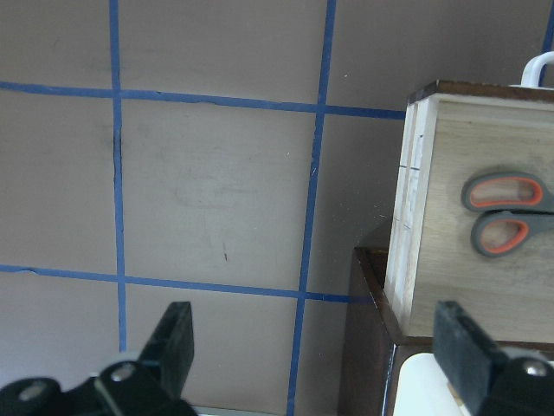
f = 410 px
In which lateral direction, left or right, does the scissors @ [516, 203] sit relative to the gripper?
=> right
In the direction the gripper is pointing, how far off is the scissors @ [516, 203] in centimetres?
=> 21.1
